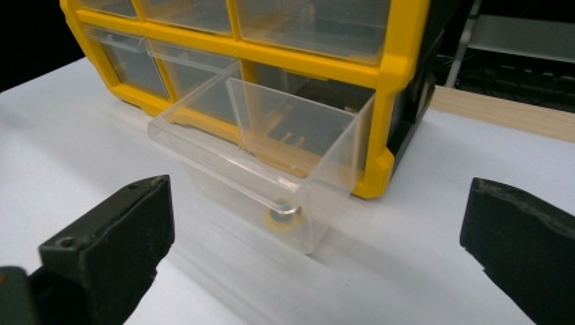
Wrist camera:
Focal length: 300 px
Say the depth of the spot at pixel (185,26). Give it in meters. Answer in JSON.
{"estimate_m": 0.260}
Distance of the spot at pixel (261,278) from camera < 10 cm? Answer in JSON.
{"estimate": false}
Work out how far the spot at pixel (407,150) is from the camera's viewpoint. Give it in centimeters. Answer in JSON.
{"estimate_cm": 30.1}
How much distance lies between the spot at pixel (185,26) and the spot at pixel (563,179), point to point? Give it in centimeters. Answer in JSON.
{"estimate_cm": 36.1}
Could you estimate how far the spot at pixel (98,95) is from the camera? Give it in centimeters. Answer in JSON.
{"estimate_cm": 44.2}
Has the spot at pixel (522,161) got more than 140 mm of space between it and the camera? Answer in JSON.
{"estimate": true}
